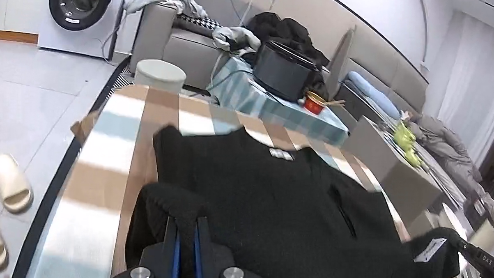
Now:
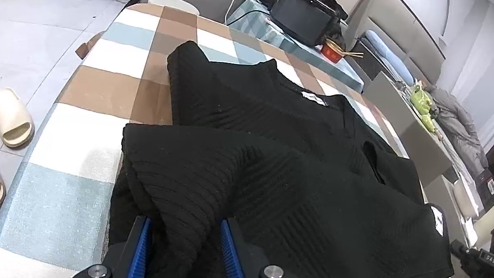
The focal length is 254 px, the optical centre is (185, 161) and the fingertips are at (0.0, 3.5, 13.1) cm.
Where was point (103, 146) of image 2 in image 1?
[101, 238]
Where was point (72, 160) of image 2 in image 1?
[78, 249]
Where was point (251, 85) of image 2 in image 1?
[224, 152]
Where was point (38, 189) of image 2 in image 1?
[54, 271]
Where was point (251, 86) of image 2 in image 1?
[224, 153]
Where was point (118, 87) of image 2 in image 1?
[109, 181]
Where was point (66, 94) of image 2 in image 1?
[67, 190]
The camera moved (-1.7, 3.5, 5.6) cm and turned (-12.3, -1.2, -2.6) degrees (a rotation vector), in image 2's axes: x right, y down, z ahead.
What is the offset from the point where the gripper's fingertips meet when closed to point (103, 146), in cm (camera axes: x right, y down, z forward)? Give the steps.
Same point in image 1: (101, 238)
Lens distortion: too large to triangulate
Depth by eye ≈ 21.0 cm
Right of the camera ≈ -7.1 cm
Down from the camera ≈ -1.3 cm
Offset = (right, down, depth) − fingertips = (-7.1, -1.3, 21.0) − (0.0, 3.5, 13.1) = (-7.1, -4.8, 7.9) cm
Between the fingers? no
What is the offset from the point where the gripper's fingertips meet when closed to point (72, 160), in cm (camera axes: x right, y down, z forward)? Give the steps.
Same point in image 1: (78, 249)
Lens distortion: too large to triangulate
Depth by eye ≈ 19.2 cm
Right of the camera ≈ -9.2 cm
Down from the camera ≈ -0.1 cm
Offset = (right, down, depth) − fingertips = (-9.2, -0.1, 19.2) − (0.0, 3.5, 13.1) = (-9.2, -3.6, 6.1) cm
Between the fingers? no
